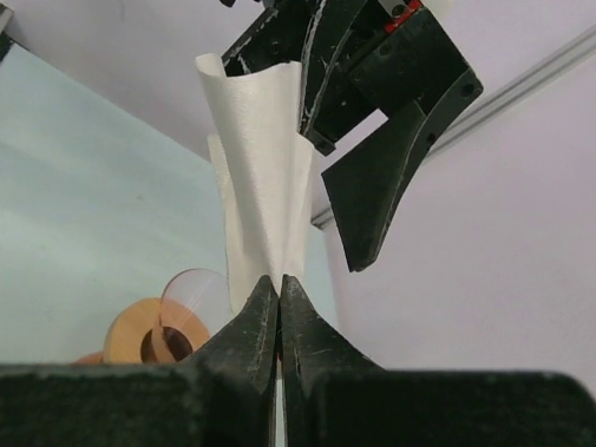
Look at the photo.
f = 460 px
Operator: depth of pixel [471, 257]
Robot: 79.5 centimeters.
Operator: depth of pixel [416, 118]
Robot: 24.2 centimeters.
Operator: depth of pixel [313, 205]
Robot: 107.3 centimeters.
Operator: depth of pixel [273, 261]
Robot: 15.7 centimeters.
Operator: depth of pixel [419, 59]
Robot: 24.0 centimeters.
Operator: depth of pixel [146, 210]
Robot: 69.5 centimeters.
